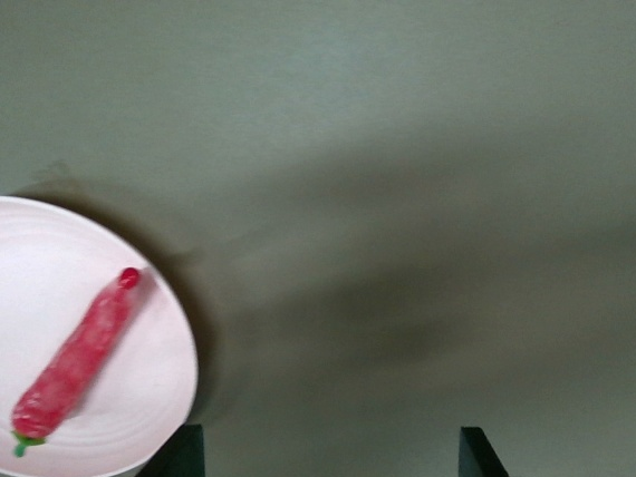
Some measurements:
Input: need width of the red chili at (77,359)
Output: Best guess: 0.027 meters.
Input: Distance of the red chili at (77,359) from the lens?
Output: Estimated at 0.271 meters.
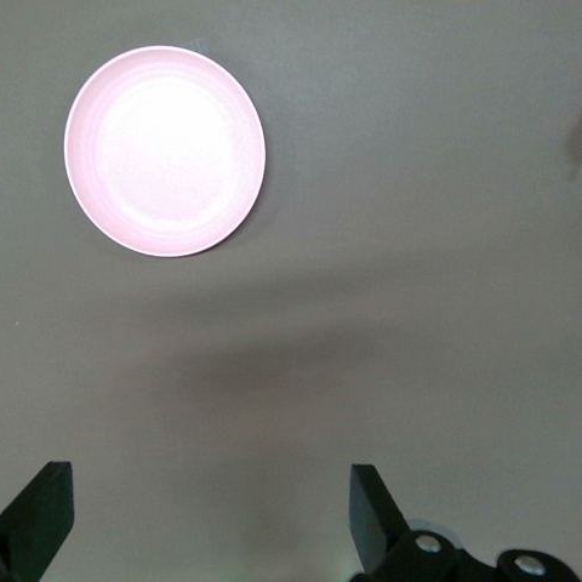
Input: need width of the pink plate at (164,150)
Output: Best guess: 0.194 meters.
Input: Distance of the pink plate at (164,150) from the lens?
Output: Estimated at 0.468 meters.
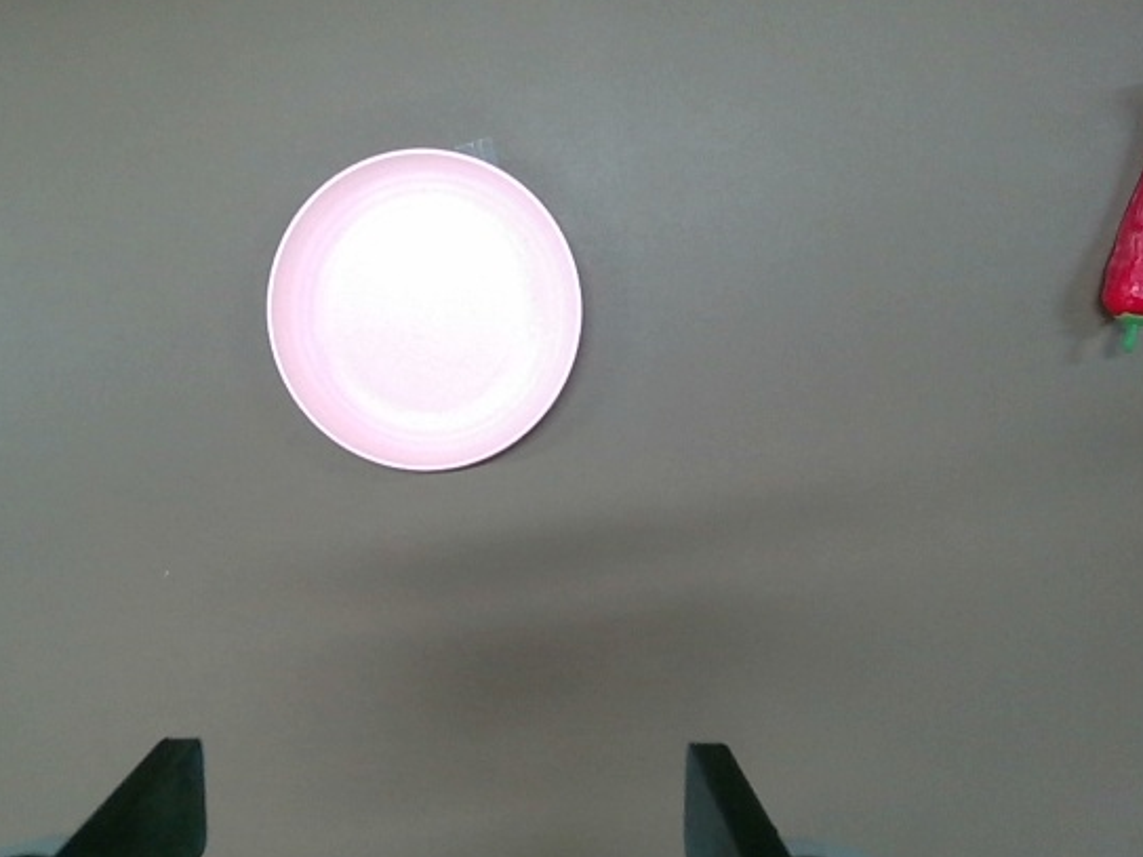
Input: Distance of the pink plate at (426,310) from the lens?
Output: Estimated at 0.519 meters.
